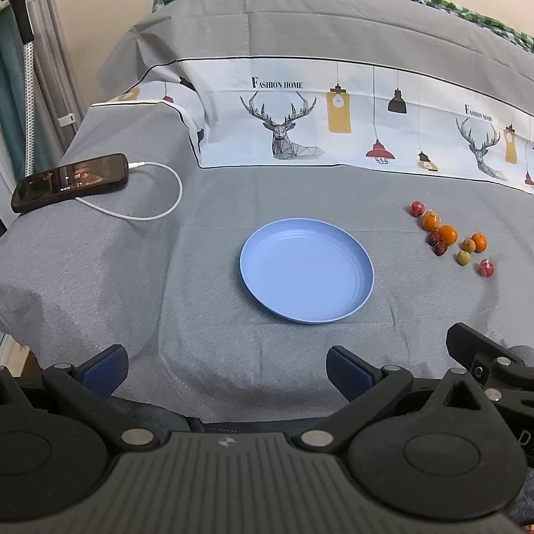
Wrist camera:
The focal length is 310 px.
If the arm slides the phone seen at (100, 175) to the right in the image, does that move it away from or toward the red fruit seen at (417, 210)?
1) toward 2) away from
1
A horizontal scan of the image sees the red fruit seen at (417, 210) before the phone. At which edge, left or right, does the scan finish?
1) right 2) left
2
